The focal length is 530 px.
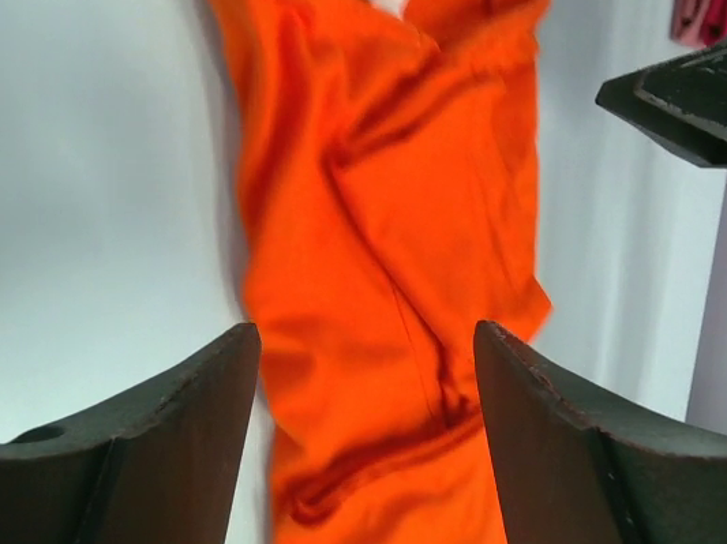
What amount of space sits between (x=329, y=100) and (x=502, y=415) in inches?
5.33

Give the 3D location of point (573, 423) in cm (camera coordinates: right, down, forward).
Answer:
(3.2, 2.3, 8.0)

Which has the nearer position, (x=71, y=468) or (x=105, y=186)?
(x=71, y=468)

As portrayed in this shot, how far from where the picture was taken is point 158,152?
17.5cm

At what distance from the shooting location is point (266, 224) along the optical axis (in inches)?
7.77

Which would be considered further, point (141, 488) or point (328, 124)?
point (328, 124)

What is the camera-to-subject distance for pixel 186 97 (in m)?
0.178

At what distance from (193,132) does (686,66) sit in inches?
9.09

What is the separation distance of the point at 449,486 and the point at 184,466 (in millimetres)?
245

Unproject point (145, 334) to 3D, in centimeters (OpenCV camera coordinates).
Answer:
(-7.5, 2.1, 18.3)

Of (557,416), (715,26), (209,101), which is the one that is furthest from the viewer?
(715,26)

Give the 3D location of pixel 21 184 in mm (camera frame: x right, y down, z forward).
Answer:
(-97, -25, 150)

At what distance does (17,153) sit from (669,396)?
712mm

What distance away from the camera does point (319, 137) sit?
20.3 cm

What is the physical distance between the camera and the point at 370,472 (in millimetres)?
262

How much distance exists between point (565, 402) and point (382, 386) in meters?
0.172

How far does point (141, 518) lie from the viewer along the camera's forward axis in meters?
0.076

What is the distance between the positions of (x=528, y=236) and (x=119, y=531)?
0.921 ft

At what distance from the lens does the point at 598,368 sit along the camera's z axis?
475 millimetres

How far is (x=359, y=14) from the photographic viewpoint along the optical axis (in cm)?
20.5

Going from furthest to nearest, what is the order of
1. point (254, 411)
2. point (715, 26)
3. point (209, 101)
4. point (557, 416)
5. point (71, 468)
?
point (715, 26), point (254, 411), point (209, 101), point (557, 416), point (71, 468)

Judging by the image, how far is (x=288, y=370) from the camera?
22.0 cm
